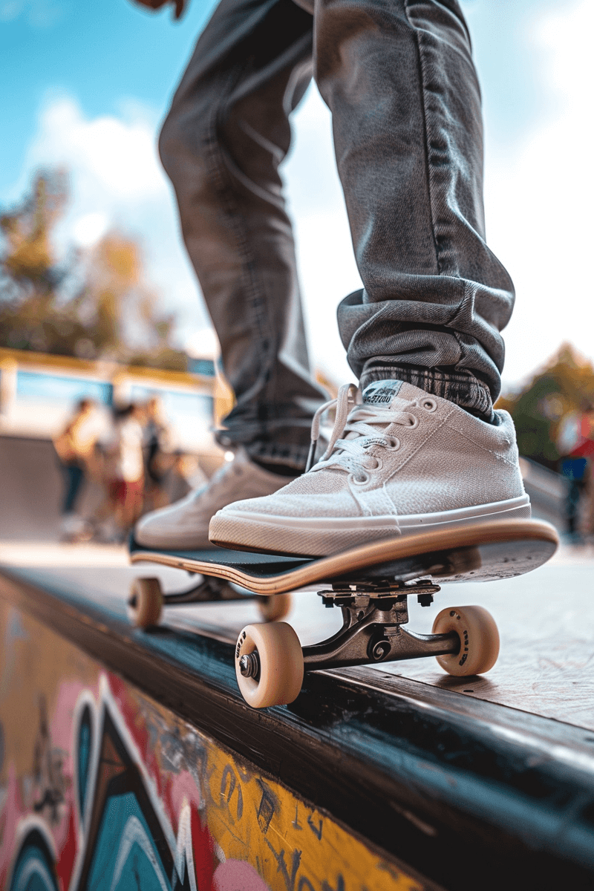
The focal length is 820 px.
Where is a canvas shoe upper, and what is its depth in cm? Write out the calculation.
Position in the image: (385, 477)
Edges: (209, 530), (514, 439)
Apparent size = sqrt((514 - 209)^2 + (530 - 439)^2) = 318 px
Physical size: about 24.6 cm
Depth = focal length * physical size / apparent size = 820 * 24.6 / 318 = 63.4 cm
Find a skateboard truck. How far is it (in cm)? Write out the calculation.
Position in the image: (370, 628)
Edges: (240, 660), (455, 632)
Apparent size = sqrt((455 - 240)^2 + (660 - 632)^2) = 217 px
Physical size: about 16.9 cm
Depth = focal length * physical size / apparent size = 820 * 16.9 / 217 = 63.9 cm
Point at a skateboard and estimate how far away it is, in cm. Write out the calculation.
Position in the image: (356, 594)
Edges: (135, 623), (556, 548)
Apparent size = sqrt((556 - 135)^2 + (623 - 548)^2) = 428 px
Physical size: about 32.3 cm
Depth = focal length * physical size / apparent size = 820 * 32.3 / 428 = 61.9 cm
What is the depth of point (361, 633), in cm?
63.6
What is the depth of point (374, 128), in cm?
68.1
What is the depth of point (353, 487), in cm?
62.1
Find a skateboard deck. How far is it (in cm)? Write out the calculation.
Position in the image: (379, 558)
Edges: (134, 562), (554, 548)
Apparent size = sqrt((554 - 134)^2 + (562 - 548)^2) = 420 px
Physical size: about 29.5 cm
Depth = focal length * physical size / apparent size = 820 * 29.5 / 420 = 57.6 cm
